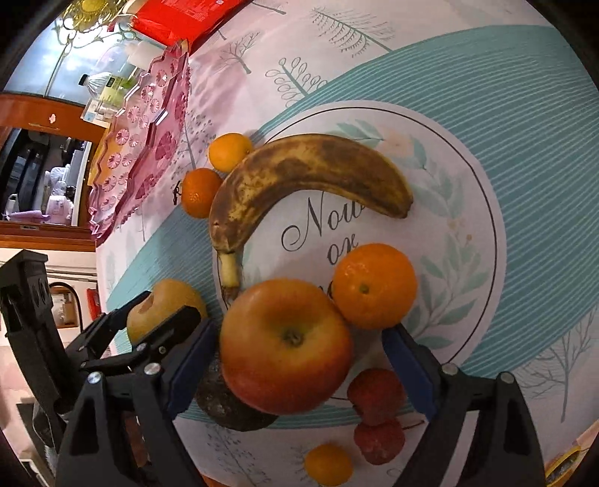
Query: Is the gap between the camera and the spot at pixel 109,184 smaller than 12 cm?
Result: no
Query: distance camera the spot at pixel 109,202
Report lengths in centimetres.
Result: roughly 24.5 cm
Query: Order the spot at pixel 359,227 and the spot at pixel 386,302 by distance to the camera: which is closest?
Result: the spot at pixel 386,302
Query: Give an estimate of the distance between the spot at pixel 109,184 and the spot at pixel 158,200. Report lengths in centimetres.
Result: roughly 13.9 cm
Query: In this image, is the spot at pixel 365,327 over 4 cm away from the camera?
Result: yes
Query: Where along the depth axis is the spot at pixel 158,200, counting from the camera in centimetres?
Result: roughly 23.5 cm
